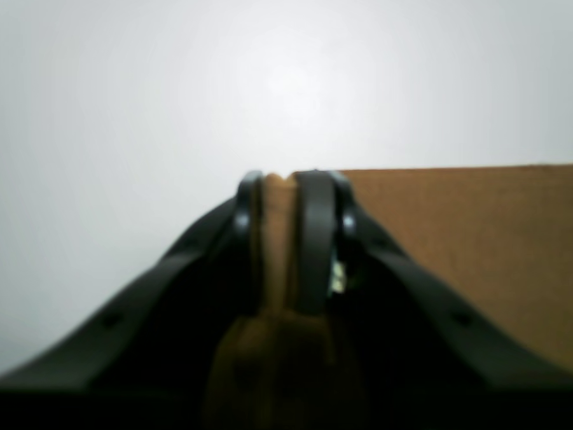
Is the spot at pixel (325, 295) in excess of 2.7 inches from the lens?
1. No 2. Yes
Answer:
2
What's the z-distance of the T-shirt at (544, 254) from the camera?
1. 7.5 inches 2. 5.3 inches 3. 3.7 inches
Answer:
2
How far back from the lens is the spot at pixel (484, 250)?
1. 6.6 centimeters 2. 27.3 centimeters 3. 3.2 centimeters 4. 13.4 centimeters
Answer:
4
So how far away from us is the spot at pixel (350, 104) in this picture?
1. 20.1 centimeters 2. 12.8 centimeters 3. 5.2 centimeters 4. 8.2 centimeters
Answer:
2
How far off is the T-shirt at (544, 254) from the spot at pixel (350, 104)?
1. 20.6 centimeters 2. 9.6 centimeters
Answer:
2
